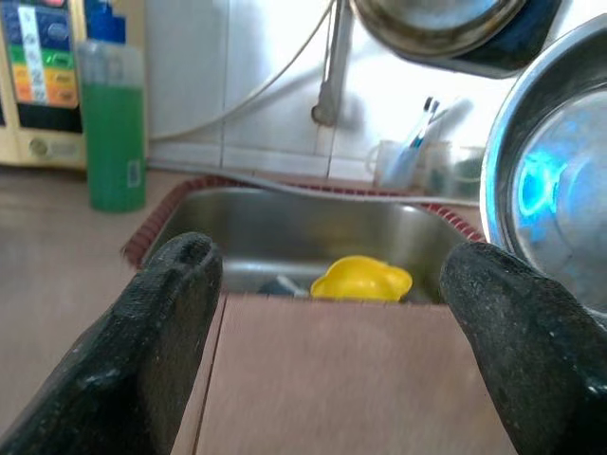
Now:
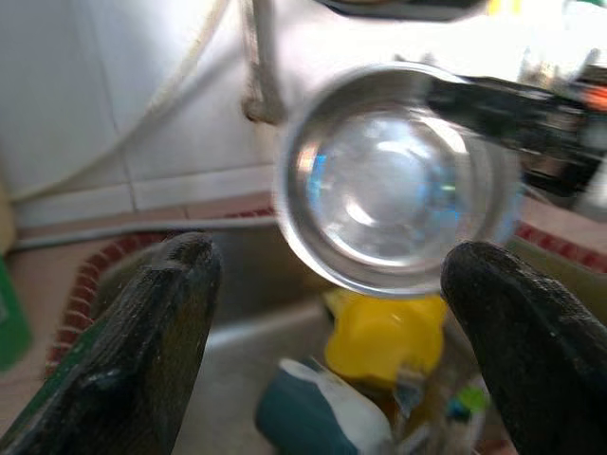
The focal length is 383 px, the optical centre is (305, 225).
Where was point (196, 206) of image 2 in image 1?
[261, 172]
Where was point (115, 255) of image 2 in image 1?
[199, 185]
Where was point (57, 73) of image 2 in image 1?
[198, 65]
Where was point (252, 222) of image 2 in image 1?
[293, 190]
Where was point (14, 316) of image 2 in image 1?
[142, 187]
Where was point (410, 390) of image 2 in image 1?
hidden
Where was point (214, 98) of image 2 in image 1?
[293, 100]
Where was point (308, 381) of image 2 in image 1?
[290, 291]
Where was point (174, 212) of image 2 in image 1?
[245, 173]
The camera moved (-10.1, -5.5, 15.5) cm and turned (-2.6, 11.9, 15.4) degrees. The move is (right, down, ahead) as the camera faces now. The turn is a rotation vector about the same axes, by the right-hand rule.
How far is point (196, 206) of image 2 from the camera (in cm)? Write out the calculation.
Match in image 1: (261, 172)
Lens distortion: small
Corrected for the turn = (261, 172) rotated by (2.6, -11.9, -15.4) degrees = (162, 177)
Shift in x = 162 - 196 = -34 px
Pixels from centre = 162 - 305 = -143 px
Depth = (focal length * move right - pixels from centre * move ahead) / shift = (383 * (-10.1) - (-143) * 15.5) / (-34) = (-3868.3 - (-2216.5)) / (-34) = -1651.8 / (-34) = 48.6 cm
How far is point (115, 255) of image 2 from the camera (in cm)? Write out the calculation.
Match in image 1: (199, 185)
Lens distortion: small
Corrected for the turn = (199, 185) rotated by (2.6, -11.9, -15.4) degrees = (97, 207)
Shift in y = 207 - 255 = -48 px
Pixels from centre = 207 - 225 = -18 px
Depth = (focal length * move down - pixels from centre * move ahead) / shift = (383 * (-5.5) - (-18) * 15.5) / (-48) = (-2106.5 - (-279)) / (-48) = -1827.5 / (-48) = 38.1 cm
